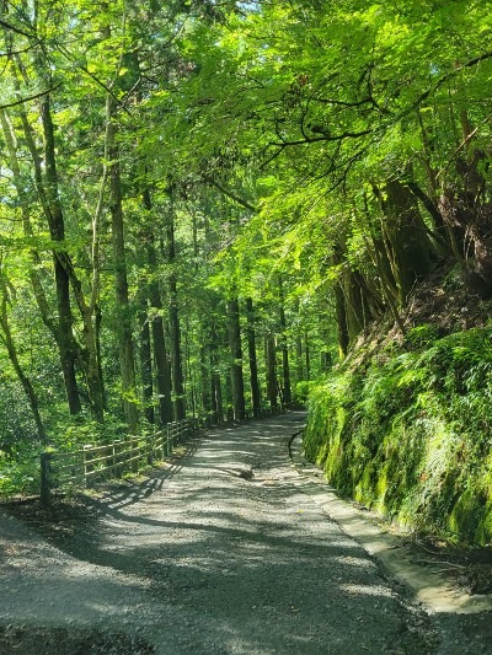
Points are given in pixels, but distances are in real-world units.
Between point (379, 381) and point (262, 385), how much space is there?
46223 millimetres

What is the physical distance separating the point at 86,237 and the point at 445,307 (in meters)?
10.5

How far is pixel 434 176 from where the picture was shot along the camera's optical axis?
10.2 metres

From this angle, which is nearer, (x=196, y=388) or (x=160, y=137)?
(x=160, y=137)

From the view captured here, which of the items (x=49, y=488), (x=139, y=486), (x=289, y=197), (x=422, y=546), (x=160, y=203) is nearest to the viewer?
(x=422, y=546)

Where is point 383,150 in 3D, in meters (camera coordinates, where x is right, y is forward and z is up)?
(1.43, 7.67, 1.86)

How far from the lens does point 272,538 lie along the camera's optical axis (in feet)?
29.3

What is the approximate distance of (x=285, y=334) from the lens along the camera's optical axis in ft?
124

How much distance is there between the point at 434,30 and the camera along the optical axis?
6.26 metres

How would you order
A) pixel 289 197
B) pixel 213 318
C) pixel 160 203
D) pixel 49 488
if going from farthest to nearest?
1. pixel 213 318
2. pixel 160 203
3. pixel 49 488
4. pixel 289 197

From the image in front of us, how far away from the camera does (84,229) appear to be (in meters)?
20.0

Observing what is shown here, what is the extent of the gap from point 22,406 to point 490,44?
1923 cm

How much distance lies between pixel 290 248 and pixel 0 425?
481 inches

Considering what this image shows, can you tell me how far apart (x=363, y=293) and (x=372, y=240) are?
3086mm

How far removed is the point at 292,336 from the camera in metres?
40.5

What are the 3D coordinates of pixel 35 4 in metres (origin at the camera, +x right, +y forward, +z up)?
(-4.07, 13.84, 6.23)

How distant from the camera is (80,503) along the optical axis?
489 inches

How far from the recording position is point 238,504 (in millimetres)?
12024

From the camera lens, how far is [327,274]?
14440mm

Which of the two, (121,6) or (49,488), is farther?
(121,6)

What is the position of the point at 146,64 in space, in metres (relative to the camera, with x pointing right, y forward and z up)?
(-2.34, 17.09, 6.22)

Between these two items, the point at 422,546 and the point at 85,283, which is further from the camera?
the point at 85,283

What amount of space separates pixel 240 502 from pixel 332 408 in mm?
3628
